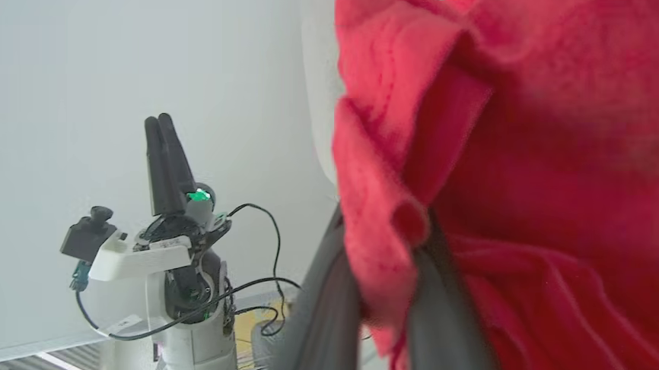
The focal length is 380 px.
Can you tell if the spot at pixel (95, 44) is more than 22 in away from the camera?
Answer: Yep.
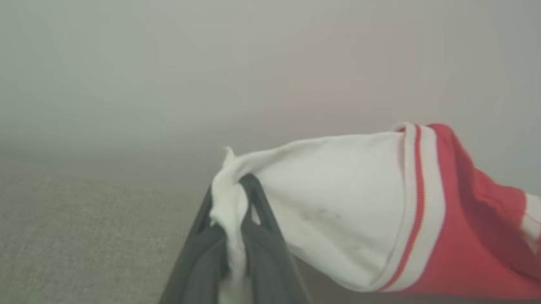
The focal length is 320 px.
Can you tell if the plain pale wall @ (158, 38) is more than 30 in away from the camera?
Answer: Nope.
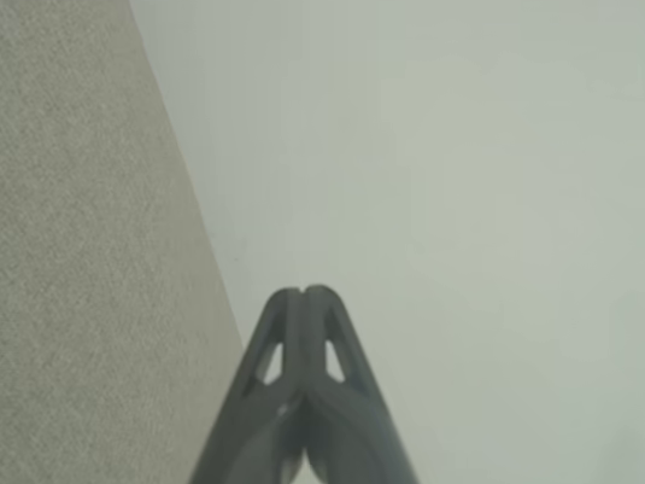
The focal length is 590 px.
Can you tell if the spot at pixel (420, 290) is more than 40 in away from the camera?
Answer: Nope.
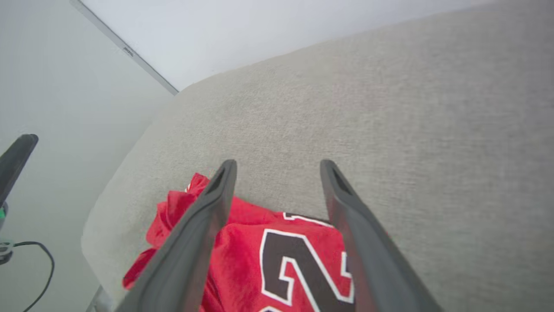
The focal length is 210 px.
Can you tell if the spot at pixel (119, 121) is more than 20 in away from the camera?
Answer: Yep.
